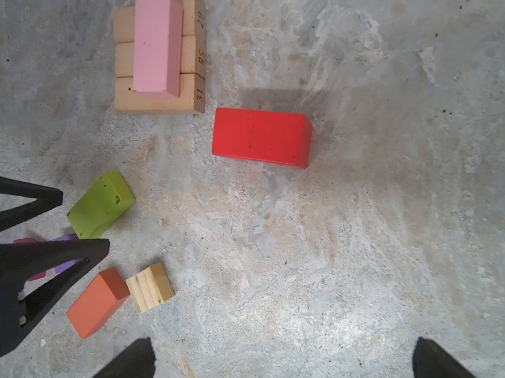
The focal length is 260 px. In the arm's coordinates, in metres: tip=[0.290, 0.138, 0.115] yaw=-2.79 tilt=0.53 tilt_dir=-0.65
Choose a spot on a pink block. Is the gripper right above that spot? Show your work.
Pink block: pixel (157, 47)
Going straight down, the gripper lands at: (322, 272)
Offset right in the picture ≈ -0.111 m
Offset up in the picture ≈ 0.150 m
Picture right, in the arm's axes = (cos(yaw), sin(yaw)) = (cos(-2.79), sin(-2.79)) = (-0.939, -0.344)
Picture up, in the arm's axes = (-sin(yaw), cos(yaw)) = (0.344, -0.939)
Move = offset right · picture right + offset up · picture up = -0.111 · (-0.939, -0.344) + 0.150 · (0.344, -0.939) = (0.156, -0.103) m
Target = tip + move = (0.290, 0.138) + (0.156, -0.103) = (0.446, 0.035) m
Length of the move = √(0.156² + (-0.103)²) = 0.187 m
Lined up (within 0.02 m)? 0.187 ≥ 0.02, so no
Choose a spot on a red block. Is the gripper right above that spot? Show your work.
Red block: pixel (270, 137)
Going straight down, the gripper lands at: (322, 272)
Offset right in the picture ≈ -0.028 m
Offset up in the picture ≈ 0.086 m
Picture right, in the arm's axes = (cos(yaw), sin(yaw)) = (cos(-2.79), sin(-2.79)) = (-0.939, -0.344)
Picture up, in the arm's axes = (-sin(yaw), cos(yaw)) = (0.344, -0.939)
Move = offset right · picture right + offset up · picture up = -0.028 · (-0.939, -0.344) + 0.086 · (0.344, -0.939) = (0.056, -0.071) m
Target = tip + move = (0.290, 0.138) + (0.056, -0.071) = (0.346, 0.067) m
Length of the move = √(0.056² + (-0.071)²) = 0.090 m
Lined up (within 0.02 m)? 0.090 ≥ 0.02, so no
